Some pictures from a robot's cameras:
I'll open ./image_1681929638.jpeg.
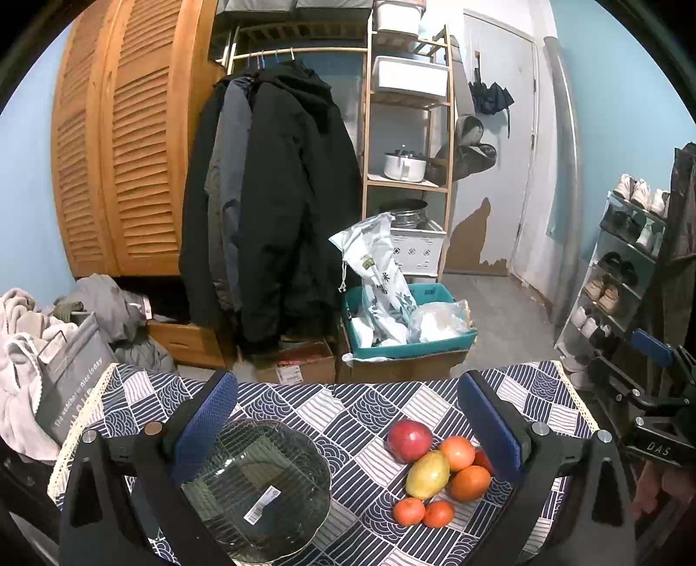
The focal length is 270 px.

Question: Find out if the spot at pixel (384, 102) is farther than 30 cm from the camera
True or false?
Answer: true

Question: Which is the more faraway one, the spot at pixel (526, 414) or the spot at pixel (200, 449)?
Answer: the spot at pixel (526, 414)

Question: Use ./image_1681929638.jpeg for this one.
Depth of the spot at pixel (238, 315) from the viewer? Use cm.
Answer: 72.4 cm

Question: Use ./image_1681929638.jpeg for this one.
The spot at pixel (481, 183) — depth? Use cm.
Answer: 148.8 cm

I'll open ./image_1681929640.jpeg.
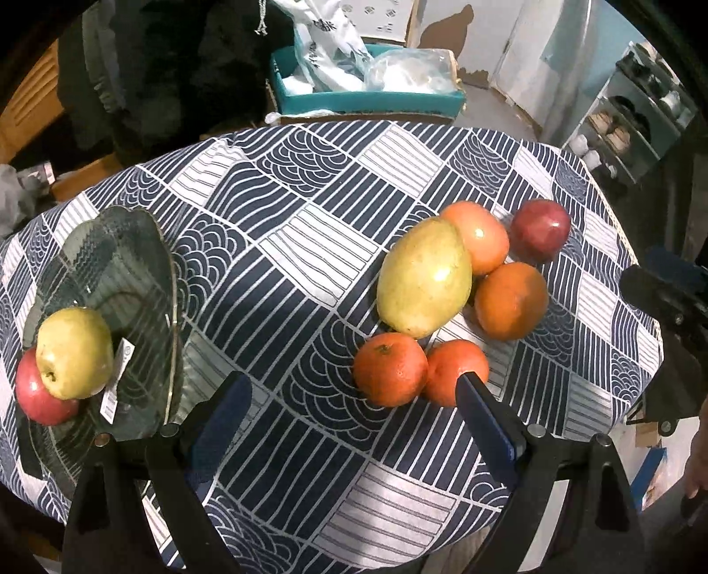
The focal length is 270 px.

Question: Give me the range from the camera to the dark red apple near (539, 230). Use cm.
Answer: 20.1 cm

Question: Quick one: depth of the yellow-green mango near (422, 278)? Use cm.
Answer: 15.3 cm

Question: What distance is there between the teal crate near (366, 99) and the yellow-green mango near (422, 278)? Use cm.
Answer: 37.1 cm

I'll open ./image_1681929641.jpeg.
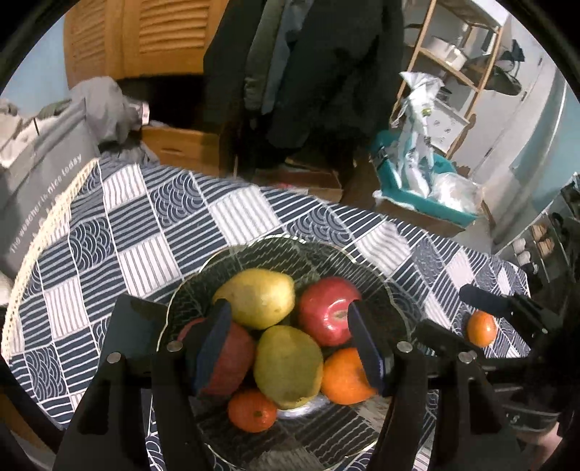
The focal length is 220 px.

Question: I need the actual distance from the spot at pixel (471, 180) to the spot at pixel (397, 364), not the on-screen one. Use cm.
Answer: 214.6 cm

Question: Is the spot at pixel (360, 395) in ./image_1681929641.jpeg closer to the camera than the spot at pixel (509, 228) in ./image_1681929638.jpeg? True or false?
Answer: true

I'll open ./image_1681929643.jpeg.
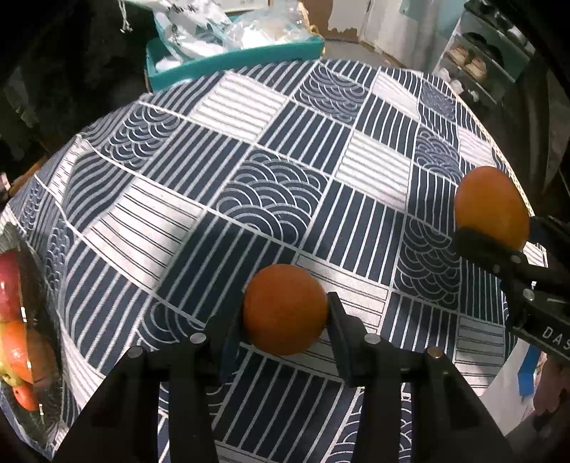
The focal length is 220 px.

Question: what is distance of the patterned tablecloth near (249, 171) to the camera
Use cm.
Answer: 16.7 cm

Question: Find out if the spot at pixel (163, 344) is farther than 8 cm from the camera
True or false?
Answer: true

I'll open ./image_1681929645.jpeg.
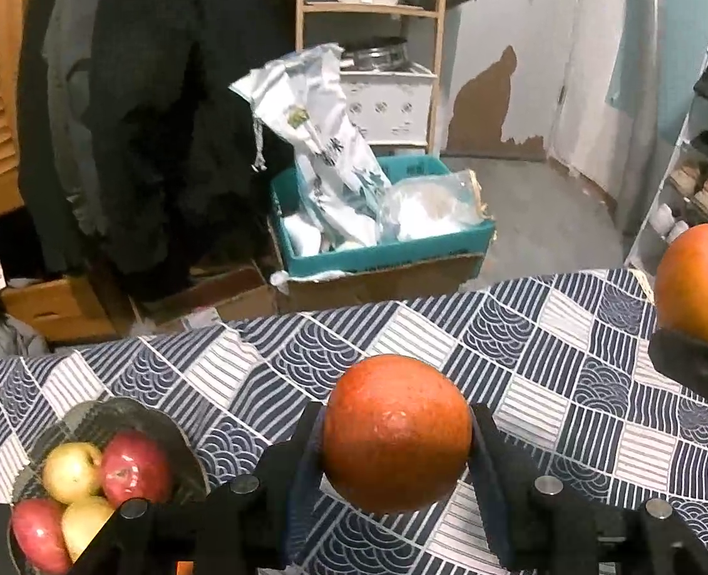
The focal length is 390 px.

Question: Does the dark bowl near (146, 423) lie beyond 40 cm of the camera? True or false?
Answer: false

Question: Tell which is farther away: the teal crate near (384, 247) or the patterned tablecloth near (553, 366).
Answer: the teal crate

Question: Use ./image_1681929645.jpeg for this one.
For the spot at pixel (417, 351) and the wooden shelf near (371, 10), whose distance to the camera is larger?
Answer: the wooden shelf near (371, 10)

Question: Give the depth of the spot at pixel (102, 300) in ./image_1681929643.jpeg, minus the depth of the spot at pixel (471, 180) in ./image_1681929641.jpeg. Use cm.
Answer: -129.4 cm

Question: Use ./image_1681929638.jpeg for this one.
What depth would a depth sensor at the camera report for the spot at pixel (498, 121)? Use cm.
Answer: 125.3 cm

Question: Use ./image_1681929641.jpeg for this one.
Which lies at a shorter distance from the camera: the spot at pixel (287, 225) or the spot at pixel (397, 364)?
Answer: the spot at pixel (397, 364)

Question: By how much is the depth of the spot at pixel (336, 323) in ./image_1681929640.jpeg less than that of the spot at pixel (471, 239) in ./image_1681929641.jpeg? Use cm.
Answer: 84.1 cm

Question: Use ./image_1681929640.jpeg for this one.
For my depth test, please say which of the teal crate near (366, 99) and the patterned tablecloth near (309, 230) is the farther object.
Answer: the teal crate

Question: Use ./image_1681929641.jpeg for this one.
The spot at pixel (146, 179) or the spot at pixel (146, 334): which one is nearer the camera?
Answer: the spot at pixel (146, 334)

